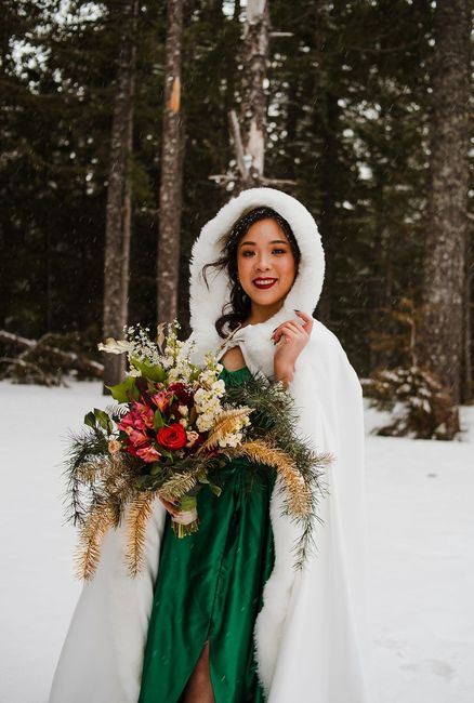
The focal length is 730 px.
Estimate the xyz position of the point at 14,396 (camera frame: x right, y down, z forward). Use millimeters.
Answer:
(-4280, 864, 14125)

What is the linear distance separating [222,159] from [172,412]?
17779 mm

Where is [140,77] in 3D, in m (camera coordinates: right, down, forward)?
(-2.28, -6.45, 17.27)

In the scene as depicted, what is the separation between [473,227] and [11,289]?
13557 millimetres

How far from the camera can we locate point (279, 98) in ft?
69.8

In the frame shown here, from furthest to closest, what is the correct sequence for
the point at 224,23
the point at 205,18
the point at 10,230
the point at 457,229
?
the point at 10,230 > the point at 205,18 > the point at 224,23 > the point at 457,229

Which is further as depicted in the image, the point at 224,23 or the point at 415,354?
the point at 224,23

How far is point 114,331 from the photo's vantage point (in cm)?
1557

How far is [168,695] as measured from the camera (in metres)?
2.65

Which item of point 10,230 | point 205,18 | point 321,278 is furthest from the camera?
point 10,230

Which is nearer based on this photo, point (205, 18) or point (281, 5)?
point (281, 5)

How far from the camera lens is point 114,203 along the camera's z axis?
15367 millimetres

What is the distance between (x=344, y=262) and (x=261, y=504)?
21271mm

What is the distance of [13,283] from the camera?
22422mm

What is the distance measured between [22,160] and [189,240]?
214 inches

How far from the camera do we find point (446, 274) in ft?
38.5

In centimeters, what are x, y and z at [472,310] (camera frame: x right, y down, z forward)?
(905, -156, 2822)

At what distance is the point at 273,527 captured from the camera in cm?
259

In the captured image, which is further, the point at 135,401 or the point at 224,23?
the point at 224,23

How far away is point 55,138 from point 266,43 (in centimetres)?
1282

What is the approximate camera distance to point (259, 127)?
31.9 ft

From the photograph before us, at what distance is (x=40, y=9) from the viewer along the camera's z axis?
52.6 feet

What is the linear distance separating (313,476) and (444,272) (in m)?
9.95
